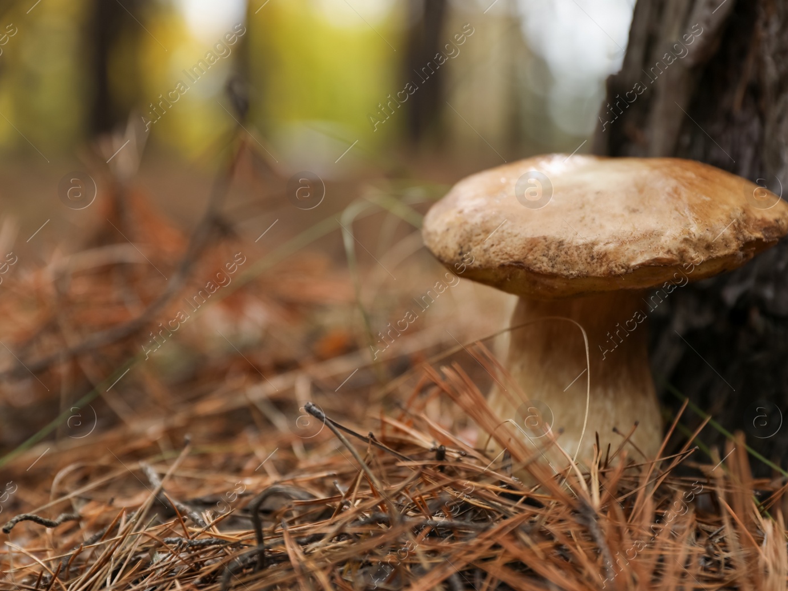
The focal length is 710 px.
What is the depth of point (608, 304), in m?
0.269
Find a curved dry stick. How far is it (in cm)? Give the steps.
Position in the image: (258, 510)
Edges: (258, 568), (287, 486)
Span in the image = sqrt((287 - 258)^2 + (568 - 486)^2) = 87 px
Physical span: about 2.4 cm
Depth = focal length * physical span / span in the image = 710 * 2.4 / 87 = 19.6 cm
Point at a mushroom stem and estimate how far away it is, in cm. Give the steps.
Position in the image: (570, 378)
Edges: (524, 297), (648, 456)
Span in the image = sqrt((648 - 524)^2 + (456 - 297)^2) = 202 px
Physical span: about 7.7 cm
Depth = focal length * physical span / span in the image = 710 * 7.7 / 202 = 27.1 cm
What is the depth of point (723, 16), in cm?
29.1
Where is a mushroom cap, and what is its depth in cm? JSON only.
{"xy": [601, 223], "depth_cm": 21.9}
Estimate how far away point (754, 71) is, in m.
0.297
